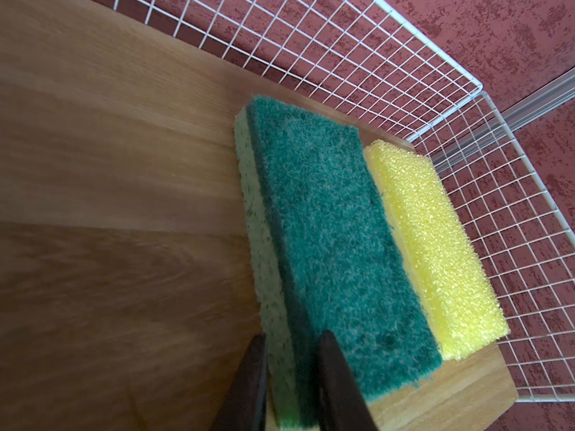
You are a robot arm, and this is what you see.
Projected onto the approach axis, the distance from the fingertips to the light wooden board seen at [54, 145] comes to 2.6 centimetres.
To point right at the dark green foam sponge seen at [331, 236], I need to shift 1.7 centimetres to the right and 1.4 centimetres up.
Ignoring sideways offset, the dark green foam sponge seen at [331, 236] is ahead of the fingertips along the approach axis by 3.6 centimetres.
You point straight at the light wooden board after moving 7.3 centimetres to the left and 5.5 centimetres up.
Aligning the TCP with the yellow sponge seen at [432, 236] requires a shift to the right.
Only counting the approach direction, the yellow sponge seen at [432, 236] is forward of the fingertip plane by 7.6 centimetres.
